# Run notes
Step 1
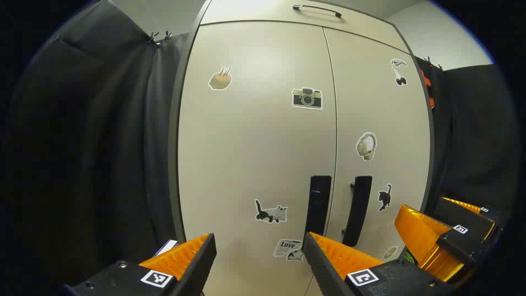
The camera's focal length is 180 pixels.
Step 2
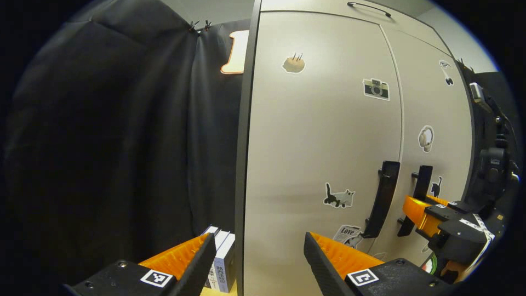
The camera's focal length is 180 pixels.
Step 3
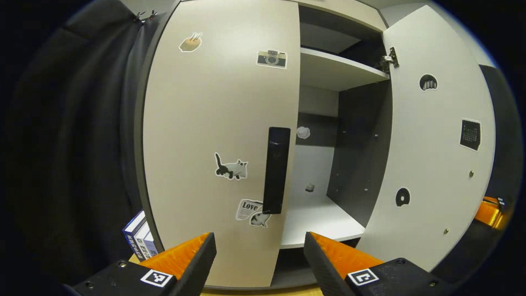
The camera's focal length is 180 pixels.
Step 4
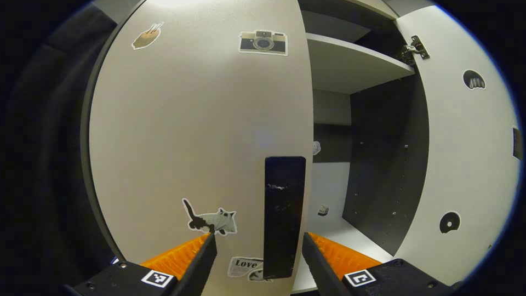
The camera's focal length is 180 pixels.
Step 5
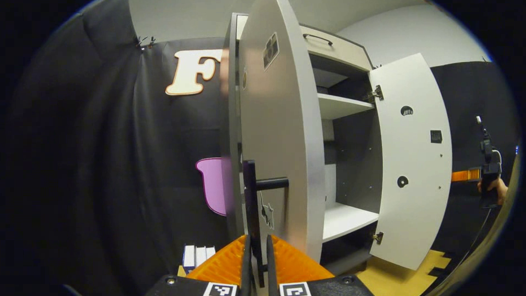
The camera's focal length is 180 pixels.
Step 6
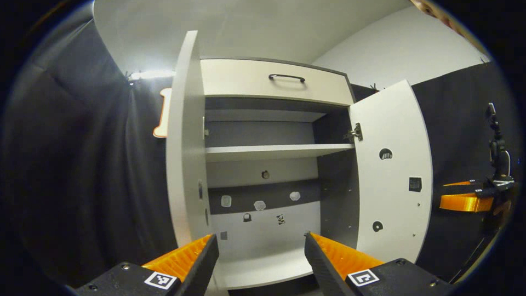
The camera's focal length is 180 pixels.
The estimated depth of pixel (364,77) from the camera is 1.226 meters.
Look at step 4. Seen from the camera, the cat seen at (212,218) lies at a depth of 0.149 meters.
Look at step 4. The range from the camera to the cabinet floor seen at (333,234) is 0.388 meters.
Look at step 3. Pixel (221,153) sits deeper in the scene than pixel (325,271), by 0.177 meters.
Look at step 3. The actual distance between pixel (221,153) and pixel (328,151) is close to 0.442 meters.
